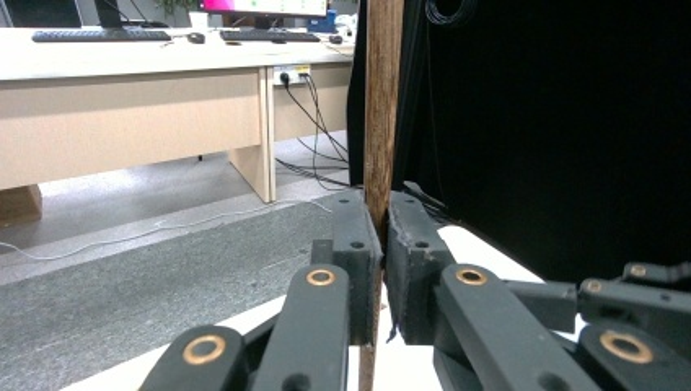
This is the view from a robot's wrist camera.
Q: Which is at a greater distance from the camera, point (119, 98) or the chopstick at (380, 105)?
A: point (119, 98)
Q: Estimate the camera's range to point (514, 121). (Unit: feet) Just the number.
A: 3.8
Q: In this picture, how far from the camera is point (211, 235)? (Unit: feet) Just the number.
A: 5.1
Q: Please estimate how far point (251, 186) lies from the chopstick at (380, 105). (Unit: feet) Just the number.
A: 6.2
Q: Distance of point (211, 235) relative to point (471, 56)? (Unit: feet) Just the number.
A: 4.2
